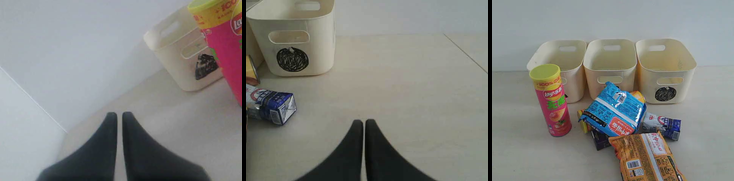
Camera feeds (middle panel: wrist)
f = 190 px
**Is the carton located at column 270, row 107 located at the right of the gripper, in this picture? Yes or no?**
No

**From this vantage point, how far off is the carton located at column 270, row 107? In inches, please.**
12.3 in

